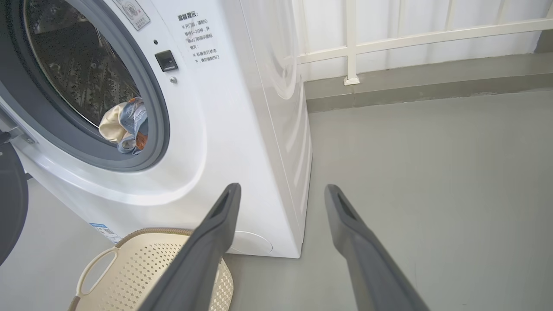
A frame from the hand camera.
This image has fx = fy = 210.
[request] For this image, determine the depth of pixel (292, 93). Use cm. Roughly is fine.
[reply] 43 cm
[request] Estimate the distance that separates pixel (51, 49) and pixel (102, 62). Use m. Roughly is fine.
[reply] 0.15 m
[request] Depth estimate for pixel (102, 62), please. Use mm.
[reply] 528 mm
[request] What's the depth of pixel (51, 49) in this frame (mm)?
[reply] 382 mm
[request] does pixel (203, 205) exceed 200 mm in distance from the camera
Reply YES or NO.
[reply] YES
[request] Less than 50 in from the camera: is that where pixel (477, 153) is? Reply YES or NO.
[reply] YES
